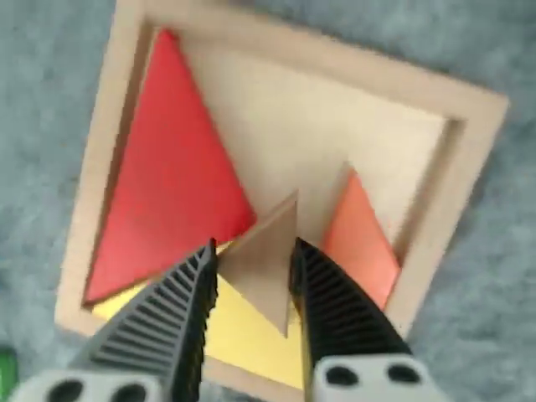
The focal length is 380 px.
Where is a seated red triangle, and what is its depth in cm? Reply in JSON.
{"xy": [175, 193], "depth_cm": 12.6}
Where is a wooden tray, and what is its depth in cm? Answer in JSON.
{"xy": [470, 168], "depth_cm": 11.3}
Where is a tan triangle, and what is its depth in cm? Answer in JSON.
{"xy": [266, 275], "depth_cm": 12.1}
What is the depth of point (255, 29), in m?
0.114
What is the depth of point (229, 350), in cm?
13.5
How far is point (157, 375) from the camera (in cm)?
7.4
